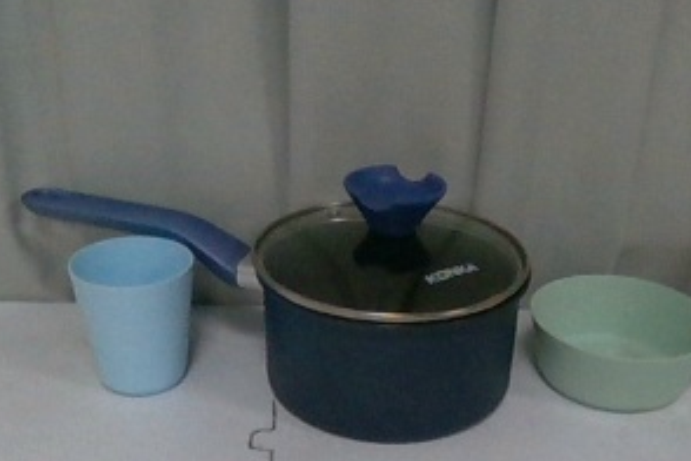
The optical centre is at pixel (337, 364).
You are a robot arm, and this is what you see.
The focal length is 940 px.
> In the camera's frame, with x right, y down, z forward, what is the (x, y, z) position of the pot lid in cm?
-2.3, -6.4, 56.8
